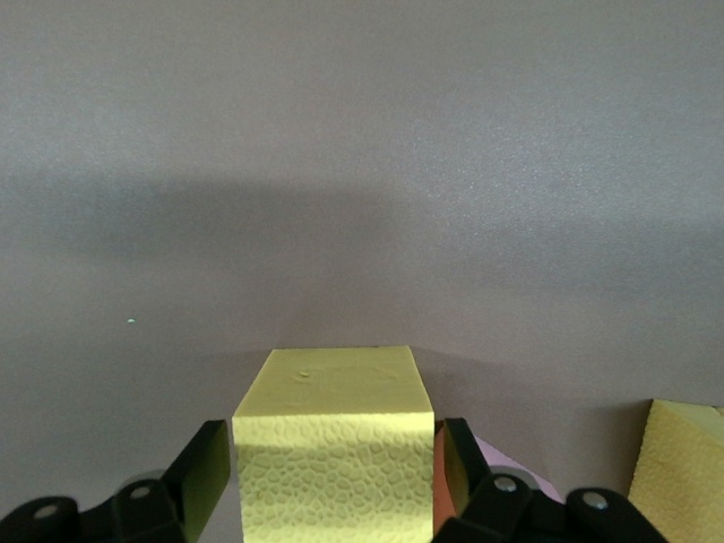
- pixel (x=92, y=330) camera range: 0.186m.
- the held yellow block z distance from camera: 0.129m.
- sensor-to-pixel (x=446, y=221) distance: 0.180m.
